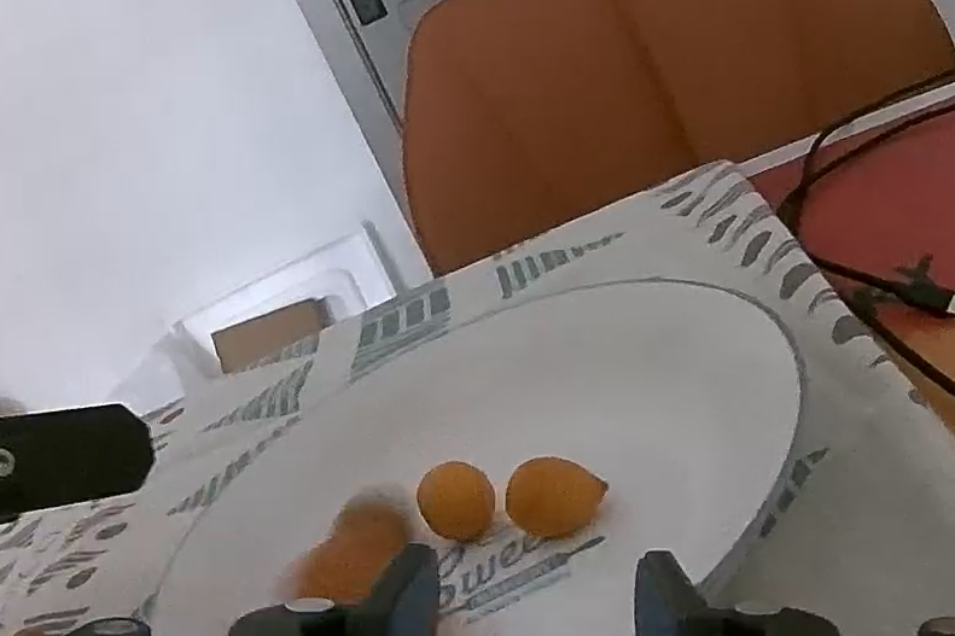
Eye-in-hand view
> The white plate @ (663, 385) lands on which side, right or left, if the image is flipped top-to-bottom?
Right
> To centre the white plate @ (663, 385) in the next shot, should the wrist yaw right or left?
Right
